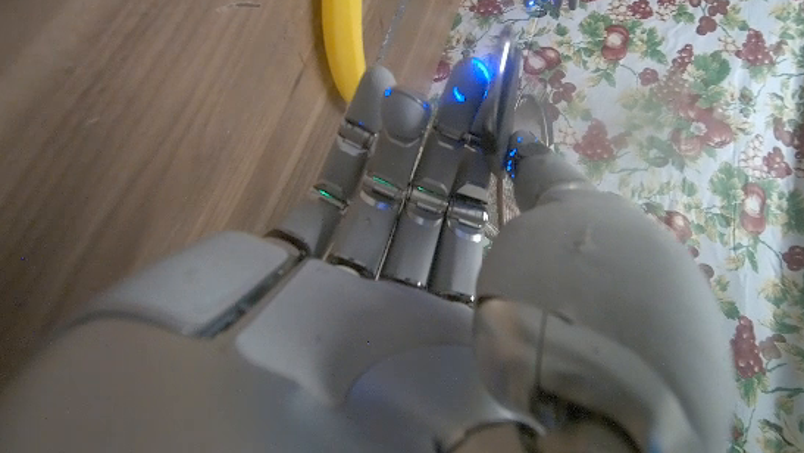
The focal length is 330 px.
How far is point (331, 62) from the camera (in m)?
0.311
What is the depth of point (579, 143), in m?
0.676
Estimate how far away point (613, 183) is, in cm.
64.8
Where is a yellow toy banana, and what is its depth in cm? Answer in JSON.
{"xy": [343, 11], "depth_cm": 28.1}
